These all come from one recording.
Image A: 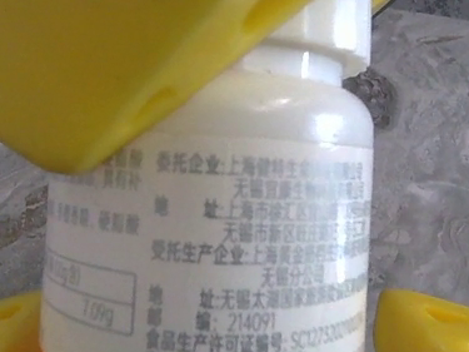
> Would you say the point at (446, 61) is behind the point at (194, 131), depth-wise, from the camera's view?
Yes.
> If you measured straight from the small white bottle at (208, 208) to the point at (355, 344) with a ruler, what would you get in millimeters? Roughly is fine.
28 mm.
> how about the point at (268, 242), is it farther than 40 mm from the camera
Yes.
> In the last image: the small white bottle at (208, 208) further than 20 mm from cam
Yes.
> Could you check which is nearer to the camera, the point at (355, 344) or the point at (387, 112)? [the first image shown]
The point at (355, 344).
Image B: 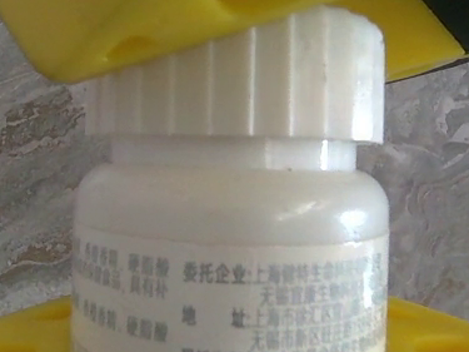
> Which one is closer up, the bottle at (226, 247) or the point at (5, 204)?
The bottle at (226, 247).
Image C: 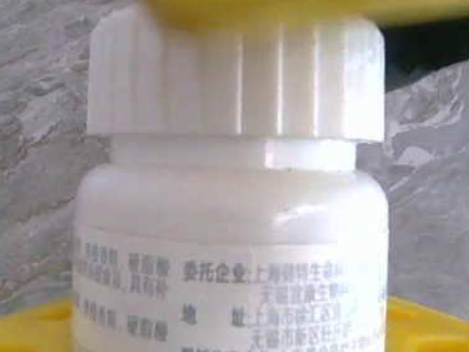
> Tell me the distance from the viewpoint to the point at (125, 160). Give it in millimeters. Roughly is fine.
63 mm.
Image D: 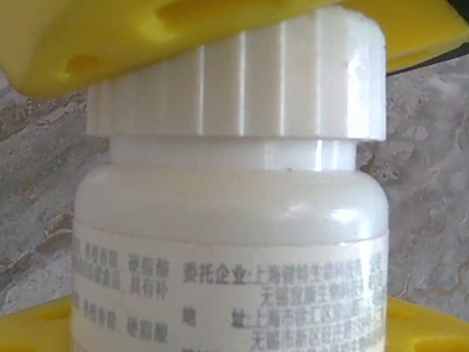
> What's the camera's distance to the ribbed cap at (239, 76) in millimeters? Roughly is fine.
56 mm.
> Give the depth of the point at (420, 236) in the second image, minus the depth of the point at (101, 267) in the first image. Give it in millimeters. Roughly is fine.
269 mm.
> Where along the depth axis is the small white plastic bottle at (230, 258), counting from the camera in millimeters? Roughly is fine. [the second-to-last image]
55 mm.
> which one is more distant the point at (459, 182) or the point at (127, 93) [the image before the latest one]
The point at (459, 182).
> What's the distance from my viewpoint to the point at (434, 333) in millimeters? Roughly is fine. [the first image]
71 mm.
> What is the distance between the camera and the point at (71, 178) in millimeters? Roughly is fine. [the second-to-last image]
332 mm.
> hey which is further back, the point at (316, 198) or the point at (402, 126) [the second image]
The point at (402, 126).
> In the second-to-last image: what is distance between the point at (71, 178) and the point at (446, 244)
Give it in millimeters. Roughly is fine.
264 mm.
